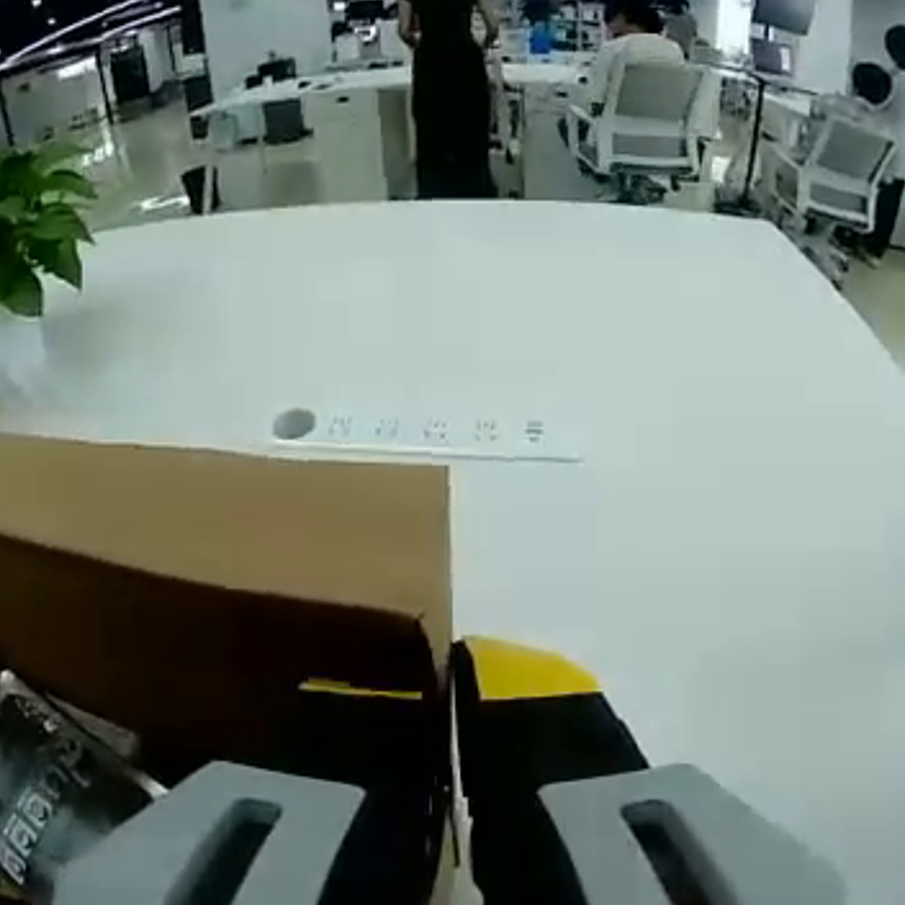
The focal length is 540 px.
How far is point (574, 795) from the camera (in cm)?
5.5
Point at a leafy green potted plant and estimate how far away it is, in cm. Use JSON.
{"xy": [6, 217], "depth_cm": 43.5}
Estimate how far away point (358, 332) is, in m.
0.587
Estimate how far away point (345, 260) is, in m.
0.737
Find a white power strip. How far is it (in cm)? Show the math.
Location: (461, 435)
Opposite edges: (273, 428), (574, 440)
Span in the image = sqrt((574 - 273)^2 + (440 - 428)^2) = 301 px
Actual span ≈ 26.3 cm
Distance from the camera = focal length * actual span / span in the image = 540 * 26.3 / 301 = 47.2 cm
